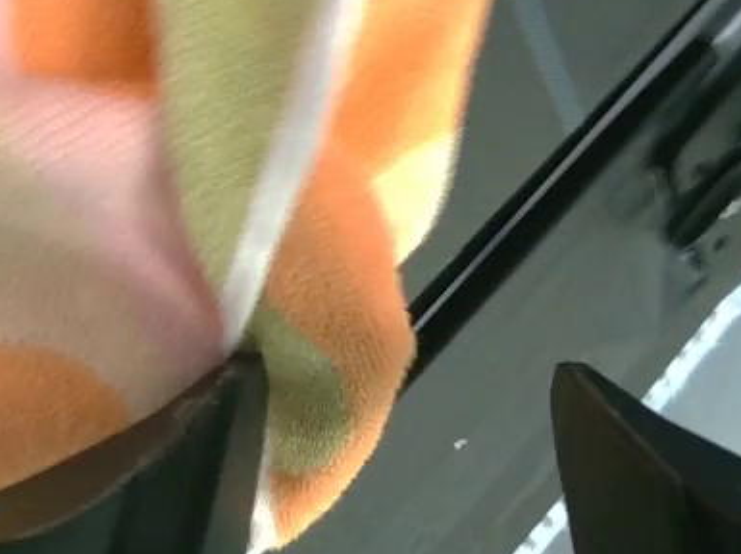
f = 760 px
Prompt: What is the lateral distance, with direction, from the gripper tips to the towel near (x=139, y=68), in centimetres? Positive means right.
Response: -4.6

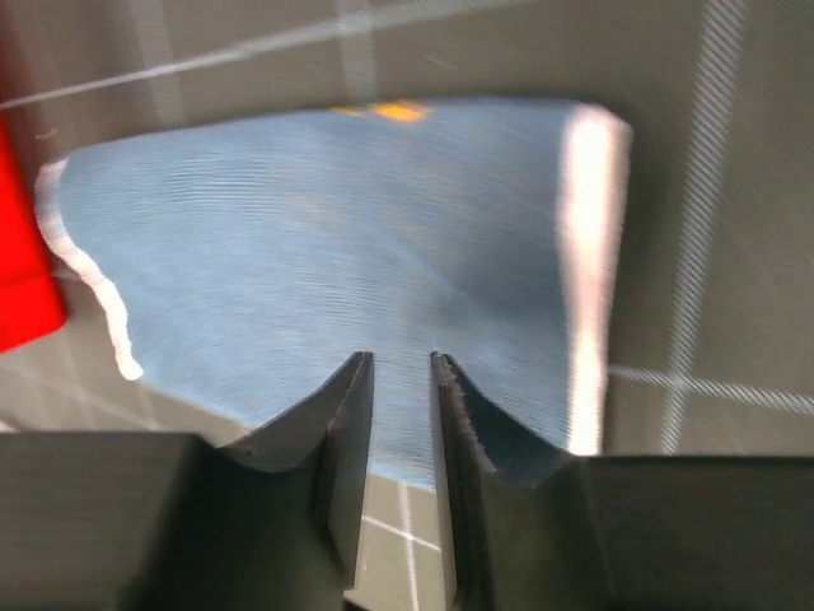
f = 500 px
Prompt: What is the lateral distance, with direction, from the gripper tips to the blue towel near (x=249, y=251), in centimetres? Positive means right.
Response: -6.4

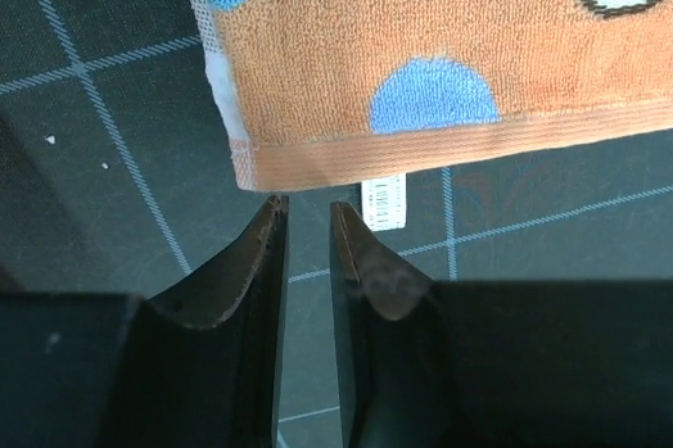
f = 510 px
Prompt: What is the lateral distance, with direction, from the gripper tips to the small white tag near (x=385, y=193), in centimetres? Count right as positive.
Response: 2.7

